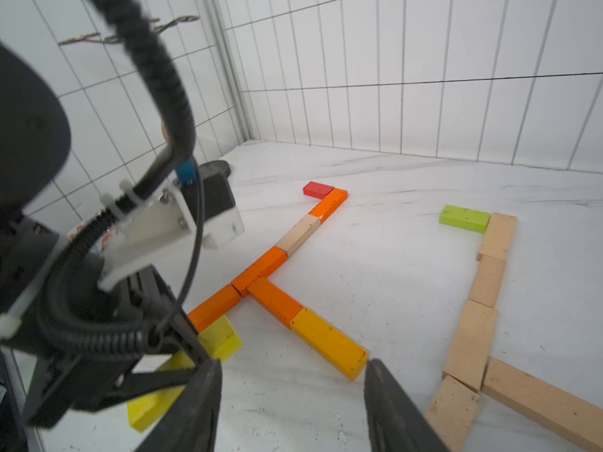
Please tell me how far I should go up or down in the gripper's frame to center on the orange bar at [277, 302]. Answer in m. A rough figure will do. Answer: 0.16 m down
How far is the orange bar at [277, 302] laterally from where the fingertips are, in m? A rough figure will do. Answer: 0.02 m left
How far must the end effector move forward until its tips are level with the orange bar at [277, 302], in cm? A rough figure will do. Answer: 21 cm
